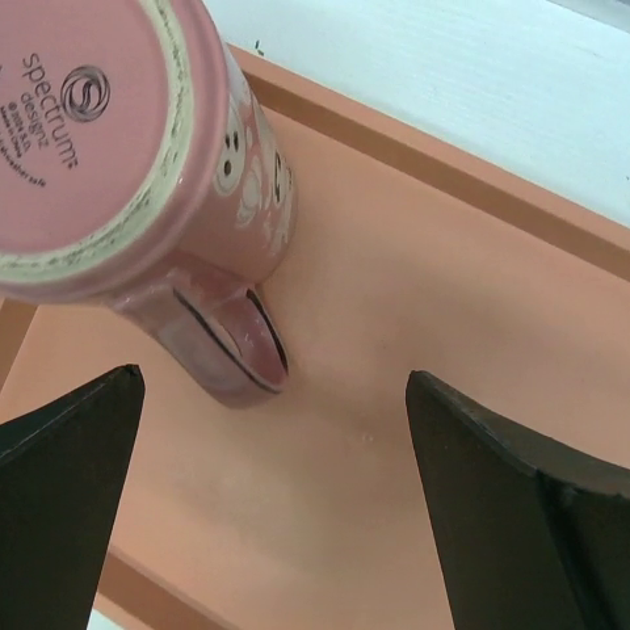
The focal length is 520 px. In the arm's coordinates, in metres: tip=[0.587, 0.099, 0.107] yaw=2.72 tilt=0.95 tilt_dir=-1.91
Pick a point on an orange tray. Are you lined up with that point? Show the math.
Orange tray: at (462, 289)
Spot straight below the gripper: (300, 371)
Error right in the image ≈ 0.067 m
Error up in the image ≈ 0.034 m
Image right, in the arm's axes = (cos(yaw), sin(yaw)) = (cos(2.72), sin(2.72)) = (-0.912, 0.409)
Image up, in the arm's axes = (-sin(yaw), cos(yaw)) = (-0.409, -0.912)
Move = error right × image right + error up × image up = 0.067 × (-0.912, 0.409) + 0.034 × (-0.409, -0.912) = (-0.075, -0.004) m
Target = tip + move = (0.587, 0.099) + (-0.075, -0.004) = (0.512, 0.095) m
Distance to move = √((-0.075)² + (-0.004)²) = 0.075 m
Lined up (within 0.02 m)? 0.075 ≥ 0.02, so no
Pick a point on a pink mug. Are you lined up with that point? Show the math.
Pink mug: at (68, 131)
Spot straight below the gripper: (300, 371)
Error right in the image ≈ -0.036 m
Error up in the image ≈ 0.055 m
Image right, in the arm's axes = (cos(yaw), sin(yaw)) = (cos(2.72), sin(2.72)) = (-0.912, 0.409)
Image up, in the arm's axes = (-sin(yaw), cos(yaw)) = (-0.409, -0.912)
Move = error right × image right + error up × image up = -0.036 × (-0.912, 0.409) + 0.055 × (-0.409, -0.912) = (0.010, -0.065) m
Target = tip + move = (0.587, 0.099) + (0.010, -0.065) = (0.597, 0.034) m
Distance to move = √(0.010² + (-0.065)²) = 0.066 m
Lined up (within 0.02 m)? 0.066 ≥ 0.02, so no
